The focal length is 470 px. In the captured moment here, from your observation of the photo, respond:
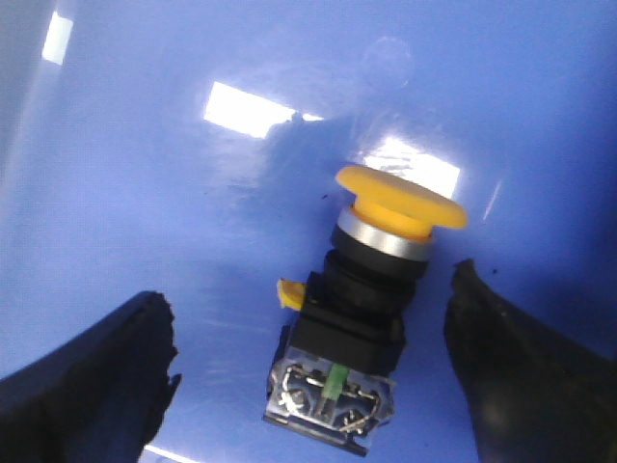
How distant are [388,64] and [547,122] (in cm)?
5.4

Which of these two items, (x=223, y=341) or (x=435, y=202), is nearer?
(x=435, y=202)

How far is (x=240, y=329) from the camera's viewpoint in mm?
165

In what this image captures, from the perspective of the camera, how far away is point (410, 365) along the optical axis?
165 millimetres

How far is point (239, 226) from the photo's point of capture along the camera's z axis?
16.1 cm

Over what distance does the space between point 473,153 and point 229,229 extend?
3.32 inches

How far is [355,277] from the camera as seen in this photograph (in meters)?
0.137

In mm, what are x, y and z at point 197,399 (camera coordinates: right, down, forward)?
(-40, 67, 169)

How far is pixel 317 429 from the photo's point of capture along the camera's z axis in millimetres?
142

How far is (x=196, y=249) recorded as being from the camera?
0.162m

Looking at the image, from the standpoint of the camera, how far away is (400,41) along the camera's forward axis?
15.1cm

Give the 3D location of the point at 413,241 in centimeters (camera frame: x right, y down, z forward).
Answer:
(2.9, 0.9, 13.0)

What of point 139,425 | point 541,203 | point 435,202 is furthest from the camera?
point 541,203

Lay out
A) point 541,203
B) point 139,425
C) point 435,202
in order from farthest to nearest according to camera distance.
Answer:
point 541,203
point 435,202
point 139,425

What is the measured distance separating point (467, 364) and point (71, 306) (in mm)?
133

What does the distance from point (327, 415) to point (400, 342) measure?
0.031 meters

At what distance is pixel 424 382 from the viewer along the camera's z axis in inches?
6.50

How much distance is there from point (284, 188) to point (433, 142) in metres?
0.051

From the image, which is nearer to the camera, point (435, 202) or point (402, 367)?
point (435, 202)

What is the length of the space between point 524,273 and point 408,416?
0.209 ft

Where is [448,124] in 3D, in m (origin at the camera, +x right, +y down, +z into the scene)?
(0.045, -0.027, 0.153)

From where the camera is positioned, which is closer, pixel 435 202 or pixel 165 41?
pixel 435 202

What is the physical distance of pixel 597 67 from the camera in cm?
14.8
